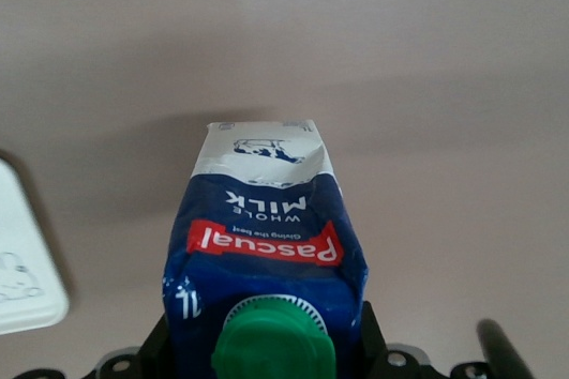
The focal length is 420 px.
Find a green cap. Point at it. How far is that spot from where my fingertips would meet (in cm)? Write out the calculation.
Where the fingertips would meet: pixel (270, 318), depth: about 16.4 cm
Green cap: pixel (274, 358), depth: about 10.8 cm
Forward = object depth - fingertip depth = 10.8 - 16.4 = -5.6 cm
Right of the fingertips: about 0.5 cm
Down from the fingertips: about -1.0 cm
Straight-line distance = sqrt(forward^2 + right^2 + down^2) = sqrt((-5.6)^2 + 0.5^2 + (-1.0)^2) = 5.7 cm
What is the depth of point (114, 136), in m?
0.422
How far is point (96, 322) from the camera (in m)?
0.502
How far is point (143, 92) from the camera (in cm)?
40.9
